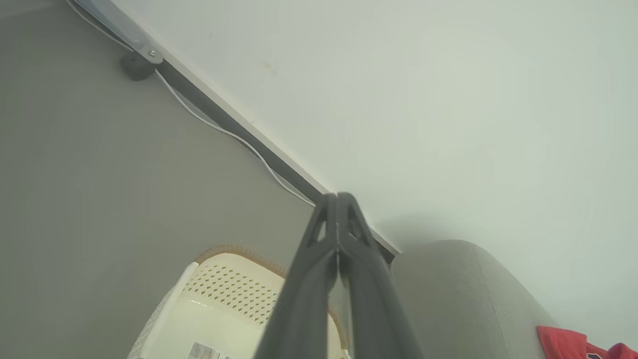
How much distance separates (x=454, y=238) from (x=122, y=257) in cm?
82.1

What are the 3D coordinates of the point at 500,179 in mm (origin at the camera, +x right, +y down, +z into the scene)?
(460, -1, 700)

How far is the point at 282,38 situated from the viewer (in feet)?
2.00

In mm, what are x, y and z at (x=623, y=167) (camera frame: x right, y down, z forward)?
(712, -29, 600)

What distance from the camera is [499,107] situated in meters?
0.59

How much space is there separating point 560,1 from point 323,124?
51.2cm

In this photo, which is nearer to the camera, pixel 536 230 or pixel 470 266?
pixel 470 266

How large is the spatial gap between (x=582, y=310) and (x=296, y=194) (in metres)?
1.12

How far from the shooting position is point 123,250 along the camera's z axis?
0.47 m

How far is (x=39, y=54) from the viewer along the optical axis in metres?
0.54

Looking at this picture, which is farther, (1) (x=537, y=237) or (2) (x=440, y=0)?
(1) (x=537, y=237)

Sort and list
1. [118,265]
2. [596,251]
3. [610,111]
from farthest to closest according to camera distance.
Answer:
[596,251] > [610,111] > [118,265]

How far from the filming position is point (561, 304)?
3.154ft

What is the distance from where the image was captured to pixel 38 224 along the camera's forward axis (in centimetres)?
41.6

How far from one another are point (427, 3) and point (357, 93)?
0.22m

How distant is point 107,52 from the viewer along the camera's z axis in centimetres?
64.0

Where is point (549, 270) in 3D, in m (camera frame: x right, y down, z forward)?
(0.740, 0.293, 0.860)

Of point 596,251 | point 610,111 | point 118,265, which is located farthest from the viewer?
point 596,251

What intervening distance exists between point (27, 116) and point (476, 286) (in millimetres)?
858

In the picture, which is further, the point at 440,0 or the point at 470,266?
the point at 470,266

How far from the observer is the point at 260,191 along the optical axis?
2.442 ft

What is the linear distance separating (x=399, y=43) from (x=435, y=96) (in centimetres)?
13.8

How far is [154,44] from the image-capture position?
65.8 centimetres
